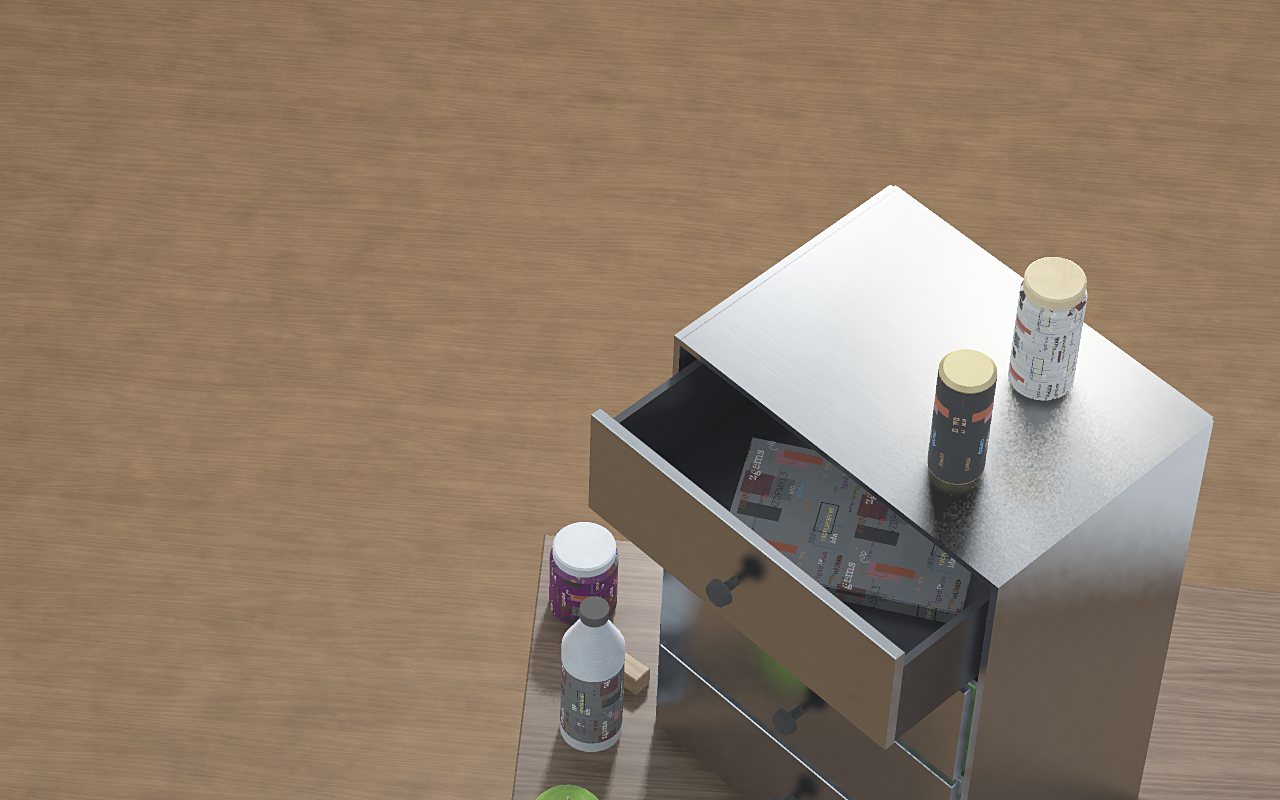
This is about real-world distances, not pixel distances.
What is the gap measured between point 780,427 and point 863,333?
0.160 meters

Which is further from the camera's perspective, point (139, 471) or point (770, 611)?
point (139, 471)

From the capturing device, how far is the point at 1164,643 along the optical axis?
4.016m

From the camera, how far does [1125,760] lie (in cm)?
412.7

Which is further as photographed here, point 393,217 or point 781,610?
point 393,217

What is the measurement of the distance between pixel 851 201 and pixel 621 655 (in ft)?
6.386

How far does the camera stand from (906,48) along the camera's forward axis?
620.4 cm

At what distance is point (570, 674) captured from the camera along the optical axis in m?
4.156

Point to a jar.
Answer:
(1048, 328)

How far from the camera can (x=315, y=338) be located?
577.5 centimetres

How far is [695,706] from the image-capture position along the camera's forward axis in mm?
4167

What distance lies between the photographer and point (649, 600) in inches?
172.29

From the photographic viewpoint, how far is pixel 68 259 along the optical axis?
586.5cm

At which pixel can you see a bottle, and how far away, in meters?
(592, 679), 4.147 meters

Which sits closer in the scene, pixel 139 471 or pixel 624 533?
pixel 624 533

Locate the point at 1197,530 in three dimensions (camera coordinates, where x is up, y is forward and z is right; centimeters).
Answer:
(-17.9, 558.3, 76.6)

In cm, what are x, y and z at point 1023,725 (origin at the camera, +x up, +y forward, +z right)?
(-31.0, 387.0, 36.5)

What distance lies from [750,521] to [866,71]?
241.6 centimetres

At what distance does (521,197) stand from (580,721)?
1880 mm
